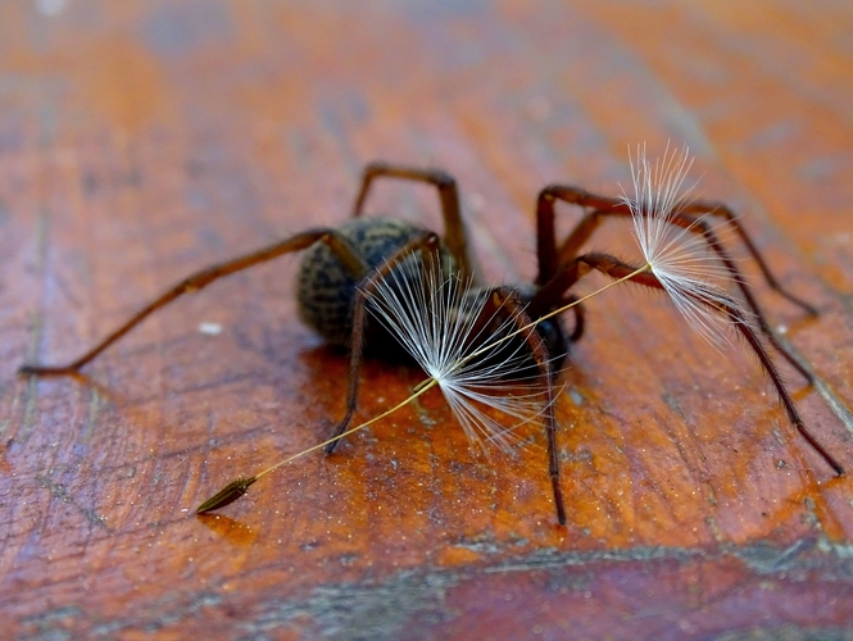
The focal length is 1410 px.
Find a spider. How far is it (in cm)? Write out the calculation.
Location: (559, 271)
Opposite edges: (27, 367), (803, 303)
Size in pixels = sqrt((803 - 27)^2 + (367 - 303)^2) = 779 px
Physical size ≈ 4.6 cm
Depth = focal length * physical size / size in pixels = 1410 * 4.6 / 779 = 8.3 cm
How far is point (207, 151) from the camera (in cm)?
10.7
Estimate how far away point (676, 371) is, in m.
0.080
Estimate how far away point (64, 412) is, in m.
0.078
